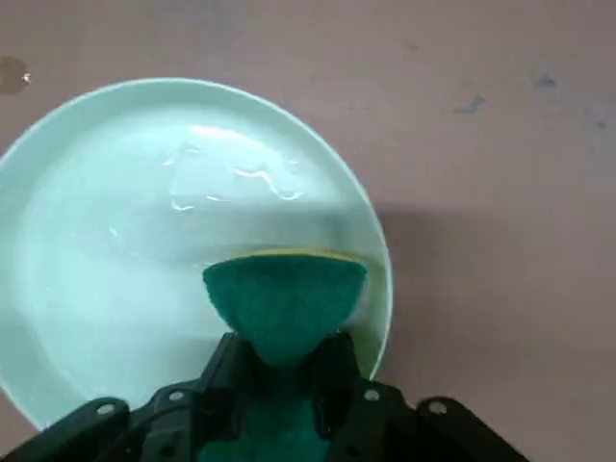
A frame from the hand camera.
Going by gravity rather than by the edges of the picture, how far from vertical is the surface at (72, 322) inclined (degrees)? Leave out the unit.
85
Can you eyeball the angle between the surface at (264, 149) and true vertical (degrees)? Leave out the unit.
73
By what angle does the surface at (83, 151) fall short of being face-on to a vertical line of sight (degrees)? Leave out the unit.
26
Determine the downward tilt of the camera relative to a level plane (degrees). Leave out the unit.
82
